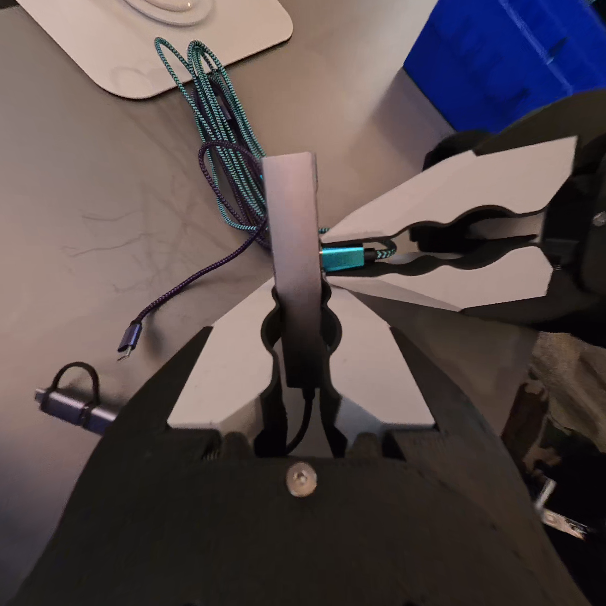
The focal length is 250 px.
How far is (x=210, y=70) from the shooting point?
0.235 meters

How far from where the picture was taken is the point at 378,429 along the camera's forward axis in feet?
0.205

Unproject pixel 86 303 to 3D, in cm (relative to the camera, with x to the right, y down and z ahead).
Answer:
(-14.7, 0.1, 17.2)

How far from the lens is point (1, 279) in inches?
6.28

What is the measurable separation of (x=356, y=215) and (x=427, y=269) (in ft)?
0.127

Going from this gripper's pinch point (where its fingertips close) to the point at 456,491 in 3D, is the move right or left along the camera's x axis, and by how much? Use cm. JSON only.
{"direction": "right", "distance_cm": 3.0}

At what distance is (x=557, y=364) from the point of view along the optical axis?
57.63 inches

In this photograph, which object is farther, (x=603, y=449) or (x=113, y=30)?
(x=603, y=449)

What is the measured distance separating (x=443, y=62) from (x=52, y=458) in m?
0.527

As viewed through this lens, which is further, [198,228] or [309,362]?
[198,228]

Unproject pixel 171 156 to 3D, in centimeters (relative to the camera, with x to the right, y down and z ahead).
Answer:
(-11.0, -12.3, 21.3)

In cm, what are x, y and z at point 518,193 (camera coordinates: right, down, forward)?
(8.6, -4.3, 10.1)

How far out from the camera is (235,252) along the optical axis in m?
0.196

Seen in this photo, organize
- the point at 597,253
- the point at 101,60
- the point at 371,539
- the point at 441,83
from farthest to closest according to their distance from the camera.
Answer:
1. the point at 441,83
2. the point at 101,60
3. the point at 597,253
4. the point at 371,539

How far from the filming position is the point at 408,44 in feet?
1.176

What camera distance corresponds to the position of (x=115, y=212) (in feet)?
0.622

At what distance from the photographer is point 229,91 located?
0.735 feet

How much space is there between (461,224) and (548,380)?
6.045 ft

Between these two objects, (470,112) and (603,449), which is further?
(603,449)

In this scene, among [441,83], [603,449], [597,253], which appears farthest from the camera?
[603,449]

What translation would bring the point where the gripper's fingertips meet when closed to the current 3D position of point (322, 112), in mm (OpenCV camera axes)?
(22, -194, 128)

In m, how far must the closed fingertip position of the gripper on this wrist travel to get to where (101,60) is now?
0.248

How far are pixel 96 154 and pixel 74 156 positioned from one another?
0.045ft

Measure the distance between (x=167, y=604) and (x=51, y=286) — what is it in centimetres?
20.4

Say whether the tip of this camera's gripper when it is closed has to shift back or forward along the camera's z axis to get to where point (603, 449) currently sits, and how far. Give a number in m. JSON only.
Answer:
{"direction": "forward", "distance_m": 1.243}

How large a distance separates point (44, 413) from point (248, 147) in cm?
24.1

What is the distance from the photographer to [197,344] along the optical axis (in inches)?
3.40
